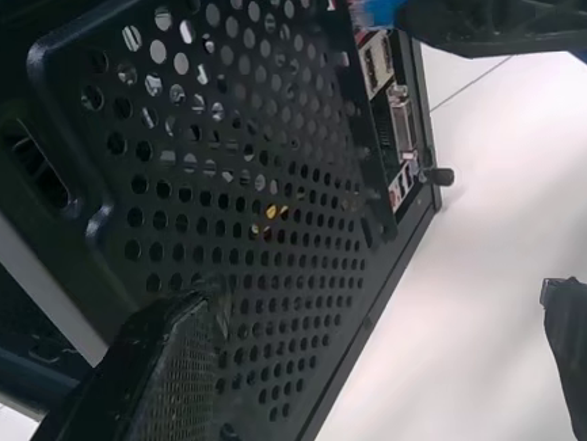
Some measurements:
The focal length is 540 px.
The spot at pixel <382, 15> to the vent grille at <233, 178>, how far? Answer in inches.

3.2 inches

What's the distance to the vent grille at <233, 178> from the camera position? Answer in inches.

5.9 inches

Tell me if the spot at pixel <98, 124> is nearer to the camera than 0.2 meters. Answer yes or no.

yes

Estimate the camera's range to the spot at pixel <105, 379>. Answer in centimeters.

6.9 centimeters

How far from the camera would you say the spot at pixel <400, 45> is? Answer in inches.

8.8 inches

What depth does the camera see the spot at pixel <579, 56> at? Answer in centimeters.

14.9 centimeters

